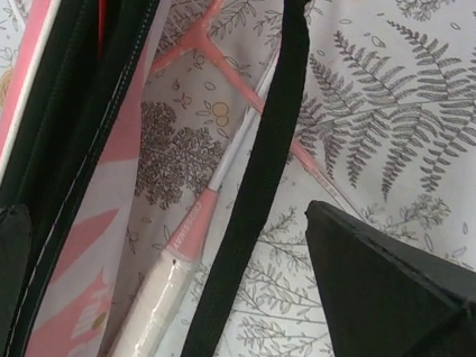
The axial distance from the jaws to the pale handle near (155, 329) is 1.4 in.
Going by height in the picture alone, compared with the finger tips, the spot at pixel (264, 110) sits higher.
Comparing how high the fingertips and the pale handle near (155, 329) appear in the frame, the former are higher.
